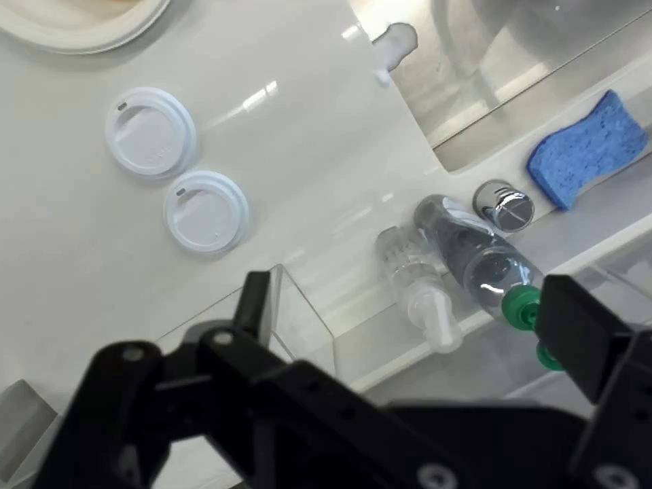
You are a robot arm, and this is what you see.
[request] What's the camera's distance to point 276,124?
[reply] 508 mm
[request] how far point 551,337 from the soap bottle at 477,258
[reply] 232 mm
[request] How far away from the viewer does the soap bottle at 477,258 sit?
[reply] 382 mm
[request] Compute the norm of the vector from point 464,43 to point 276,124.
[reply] 301 mm
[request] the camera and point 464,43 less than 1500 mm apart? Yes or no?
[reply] Yes
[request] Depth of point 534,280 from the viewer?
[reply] 361 mm
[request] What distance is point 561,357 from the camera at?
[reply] 149 mm
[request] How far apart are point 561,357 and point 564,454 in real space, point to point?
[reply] 69 mm
